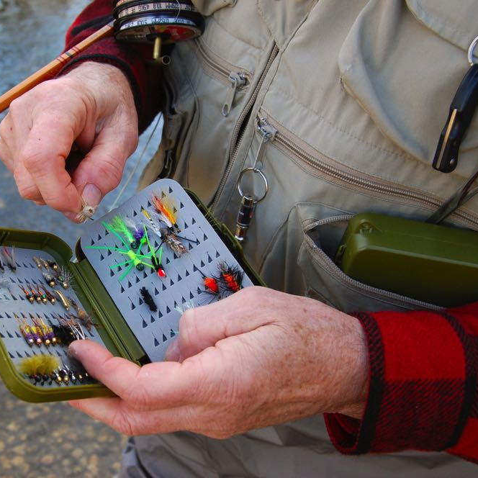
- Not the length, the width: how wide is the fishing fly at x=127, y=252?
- 0.025 metres.
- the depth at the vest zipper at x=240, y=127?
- 0.606 metres.
